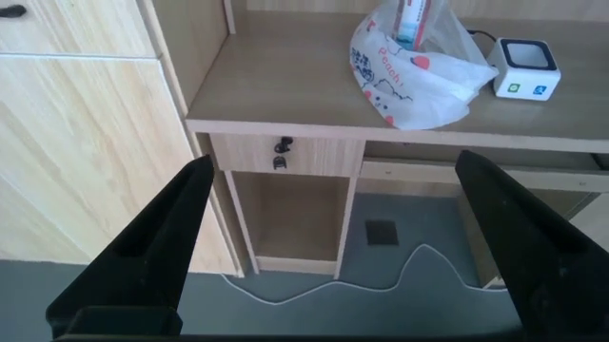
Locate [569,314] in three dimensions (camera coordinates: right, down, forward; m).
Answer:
(0.062, 0.033, 0.075)

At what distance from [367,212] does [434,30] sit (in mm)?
697

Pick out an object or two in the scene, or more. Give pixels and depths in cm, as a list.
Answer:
- keyed drawer (281, 157): 56.6 cm

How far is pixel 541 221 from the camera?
0.292 ft

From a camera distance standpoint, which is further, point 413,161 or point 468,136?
point 413,161

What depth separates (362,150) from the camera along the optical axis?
1.878 ft

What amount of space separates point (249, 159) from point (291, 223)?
1.495ft

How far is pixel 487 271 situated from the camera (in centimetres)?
100.2

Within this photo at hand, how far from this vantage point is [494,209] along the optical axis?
0.104m

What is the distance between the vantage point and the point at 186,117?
524mm

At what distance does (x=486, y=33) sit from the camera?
0.740 meters

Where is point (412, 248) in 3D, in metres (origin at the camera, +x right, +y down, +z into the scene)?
(0.360, 0.253, 1.097)

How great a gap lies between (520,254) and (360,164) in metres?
0.511

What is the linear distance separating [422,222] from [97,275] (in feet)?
3.890

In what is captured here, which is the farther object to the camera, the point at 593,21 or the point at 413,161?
the point at 593,21

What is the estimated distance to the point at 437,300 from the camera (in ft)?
3.272

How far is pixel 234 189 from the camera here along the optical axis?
692 mm

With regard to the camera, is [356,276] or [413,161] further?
[356,276]
